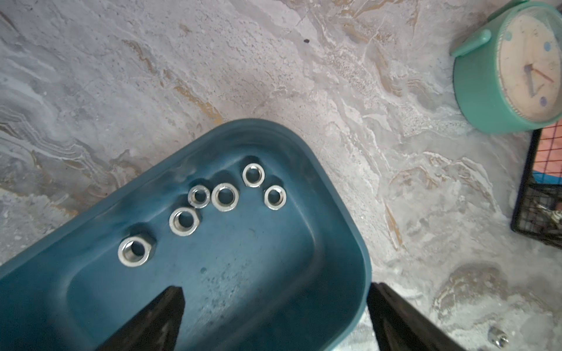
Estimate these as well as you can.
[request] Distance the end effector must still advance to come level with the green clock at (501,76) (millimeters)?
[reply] about 156 mm
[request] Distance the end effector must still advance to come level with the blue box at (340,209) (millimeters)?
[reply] about 53 mm
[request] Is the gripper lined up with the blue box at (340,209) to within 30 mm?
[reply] no
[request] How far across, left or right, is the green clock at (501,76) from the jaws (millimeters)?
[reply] 225 mm right
